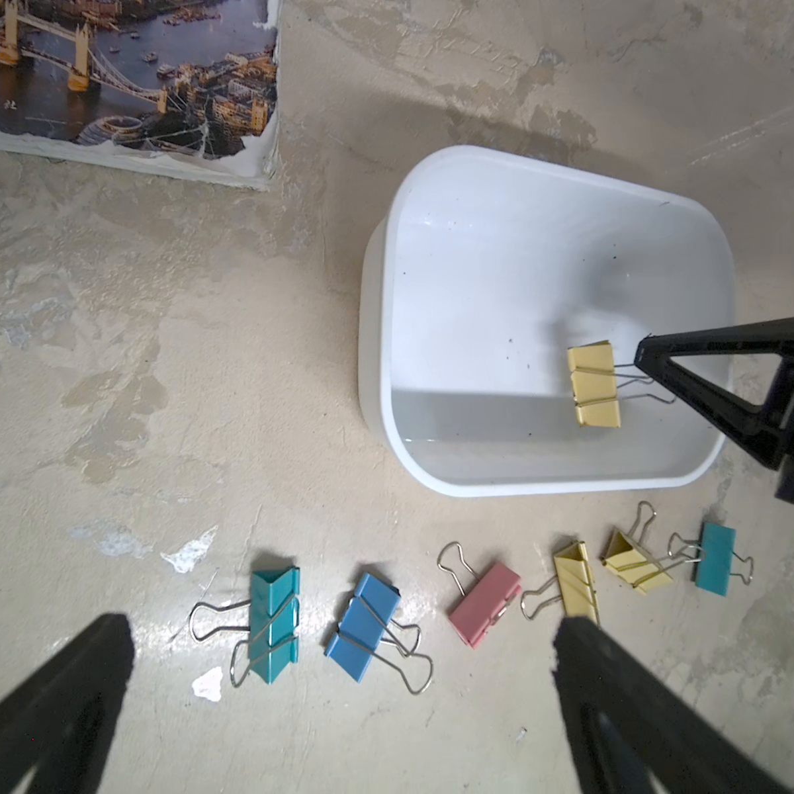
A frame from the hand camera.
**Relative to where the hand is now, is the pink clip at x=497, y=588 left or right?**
right

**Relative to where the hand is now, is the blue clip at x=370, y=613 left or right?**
right

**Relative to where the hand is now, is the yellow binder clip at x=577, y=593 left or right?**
right

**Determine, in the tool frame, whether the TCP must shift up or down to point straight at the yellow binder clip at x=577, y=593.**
down

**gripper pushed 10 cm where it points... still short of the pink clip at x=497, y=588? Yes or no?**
yes

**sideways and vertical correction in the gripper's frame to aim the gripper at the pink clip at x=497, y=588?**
right: 9.7 cm / down: 15.0 cm

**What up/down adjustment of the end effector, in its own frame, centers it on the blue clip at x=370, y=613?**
down: 14.1 cm

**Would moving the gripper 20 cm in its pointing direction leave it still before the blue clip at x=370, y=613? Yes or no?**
no

